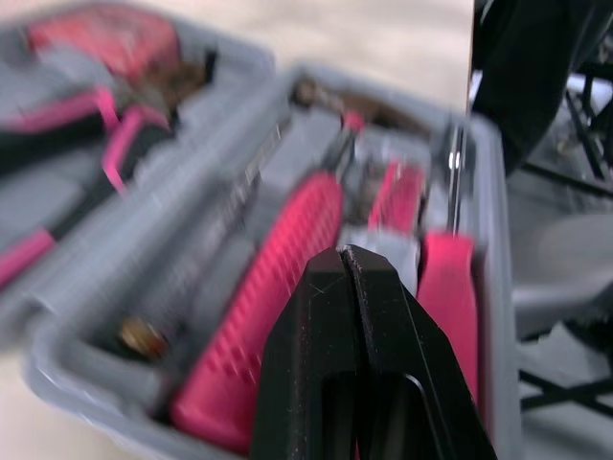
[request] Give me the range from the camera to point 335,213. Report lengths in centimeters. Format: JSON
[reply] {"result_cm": 14.3}
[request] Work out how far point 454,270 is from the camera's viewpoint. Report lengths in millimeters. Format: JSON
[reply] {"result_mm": 128}
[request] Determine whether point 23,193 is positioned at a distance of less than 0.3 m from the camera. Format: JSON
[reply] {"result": true}
